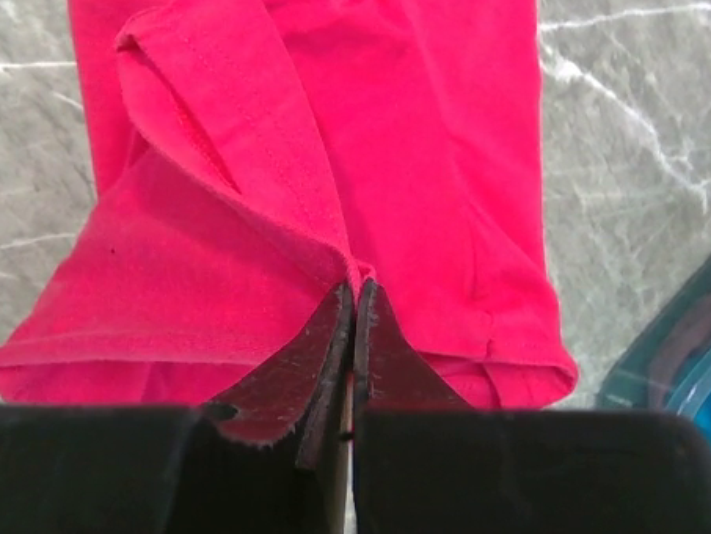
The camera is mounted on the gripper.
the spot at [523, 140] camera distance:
346 mm
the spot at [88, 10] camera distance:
264 mm
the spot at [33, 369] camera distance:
257 mm
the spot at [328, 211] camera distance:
192 mm
